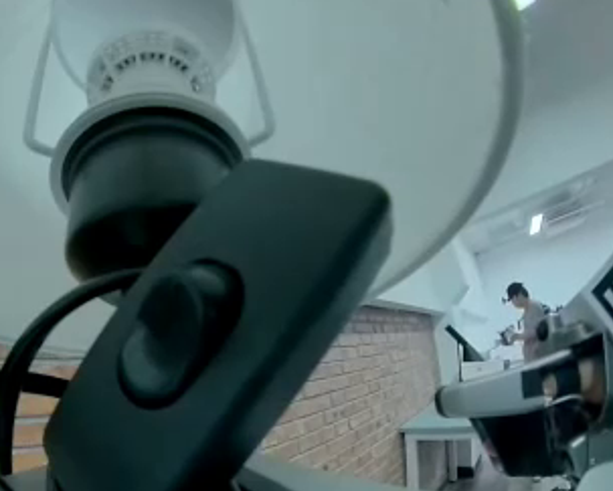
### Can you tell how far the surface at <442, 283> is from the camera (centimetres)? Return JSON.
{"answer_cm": 282}

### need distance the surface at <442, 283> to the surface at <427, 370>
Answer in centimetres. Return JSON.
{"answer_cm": 78}

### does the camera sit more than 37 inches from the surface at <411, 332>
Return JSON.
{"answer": true}

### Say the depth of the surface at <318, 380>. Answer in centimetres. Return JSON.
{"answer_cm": 113}

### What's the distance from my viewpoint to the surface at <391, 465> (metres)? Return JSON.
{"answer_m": 1.45}

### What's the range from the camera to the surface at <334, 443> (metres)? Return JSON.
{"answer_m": 1.09}

